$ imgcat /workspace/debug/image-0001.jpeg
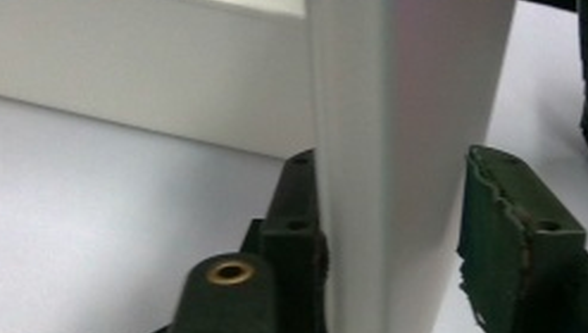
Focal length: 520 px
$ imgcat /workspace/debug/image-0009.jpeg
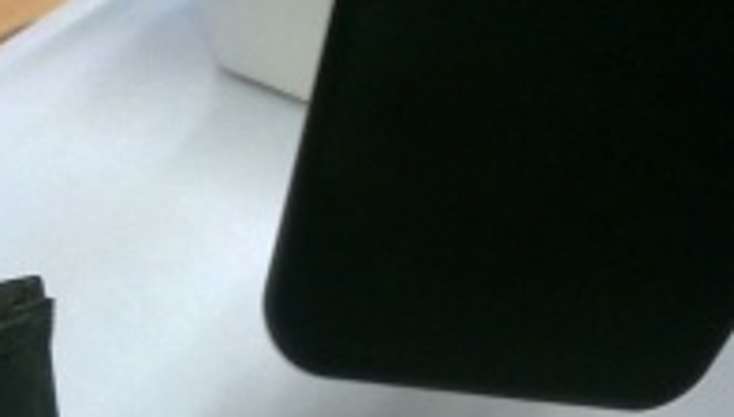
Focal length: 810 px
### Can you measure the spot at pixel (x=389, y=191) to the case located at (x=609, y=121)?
Roughly 31 mm.

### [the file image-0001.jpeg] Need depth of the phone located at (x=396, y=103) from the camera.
Roughly 74 mm.

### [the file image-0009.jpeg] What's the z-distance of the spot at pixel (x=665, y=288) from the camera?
Roughly 124 mm.

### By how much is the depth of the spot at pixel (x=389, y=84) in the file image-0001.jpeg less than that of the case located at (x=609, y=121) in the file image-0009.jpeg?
39 mm.

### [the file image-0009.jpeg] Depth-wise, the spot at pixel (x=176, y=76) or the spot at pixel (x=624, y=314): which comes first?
The spot at pixel (x=624, y=314).

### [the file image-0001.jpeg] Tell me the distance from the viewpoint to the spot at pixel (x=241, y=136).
Roughly 272 mm.

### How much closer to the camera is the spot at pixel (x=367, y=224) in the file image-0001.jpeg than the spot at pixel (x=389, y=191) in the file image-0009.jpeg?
31 mm.

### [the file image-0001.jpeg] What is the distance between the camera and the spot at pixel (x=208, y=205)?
Roughly 263 mm.

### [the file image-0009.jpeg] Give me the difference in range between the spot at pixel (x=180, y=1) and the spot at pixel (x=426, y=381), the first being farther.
Roughly 296 mm.

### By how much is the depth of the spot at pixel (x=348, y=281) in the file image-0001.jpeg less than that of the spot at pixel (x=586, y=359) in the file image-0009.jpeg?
41 mm.

